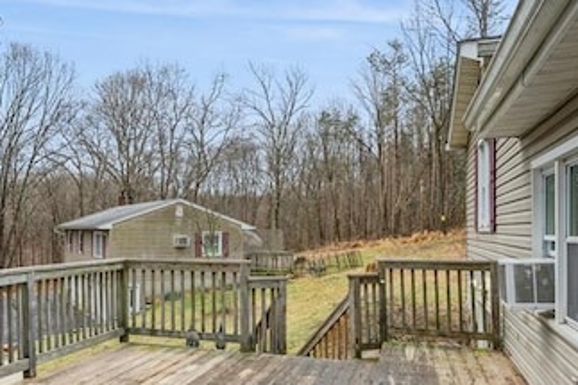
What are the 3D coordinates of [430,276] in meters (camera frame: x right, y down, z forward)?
(3.05, 1.92, 13.46)

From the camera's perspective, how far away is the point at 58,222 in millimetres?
27700

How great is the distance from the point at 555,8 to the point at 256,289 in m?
4.14

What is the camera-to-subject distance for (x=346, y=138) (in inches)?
1199

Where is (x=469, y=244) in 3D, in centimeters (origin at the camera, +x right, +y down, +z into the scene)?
(305, 95, 1070)

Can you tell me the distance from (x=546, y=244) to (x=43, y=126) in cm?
2372

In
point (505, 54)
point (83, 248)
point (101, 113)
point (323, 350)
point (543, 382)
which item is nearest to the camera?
point (505, 54)

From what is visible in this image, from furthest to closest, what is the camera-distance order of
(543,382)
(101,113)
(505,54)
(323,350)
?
(101,113)
(323,350)
(543,382)
(505,54)

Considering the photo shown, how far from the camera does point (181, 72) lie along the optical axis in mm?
30375

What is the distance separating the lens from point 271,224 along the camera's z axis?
30497 mm

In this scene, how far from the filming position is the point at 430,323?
695 centimetres

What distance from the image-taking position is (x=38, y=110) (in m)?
24.4

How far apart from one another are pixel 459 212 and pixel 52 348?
2317 cm

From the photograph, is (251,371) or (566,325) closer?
(566,325)

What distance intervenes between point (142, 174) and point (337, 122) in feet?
33.7

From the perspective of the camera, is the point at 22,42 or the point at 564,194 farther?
the point at 22,42

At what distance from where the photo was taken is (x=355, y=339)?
21.3 feet

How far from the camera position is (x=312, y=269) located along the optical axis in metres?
20.6

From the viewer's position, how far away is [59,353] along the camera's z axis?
4815 millimetres

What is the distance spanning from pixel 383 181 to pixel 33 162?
667 inches

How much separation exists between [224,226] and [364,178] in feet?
32.5

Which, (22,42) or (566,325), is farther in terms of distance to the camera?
(22,42)

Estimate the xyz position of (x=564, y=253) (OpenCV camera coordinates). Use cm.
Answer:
(186, 45, 437)
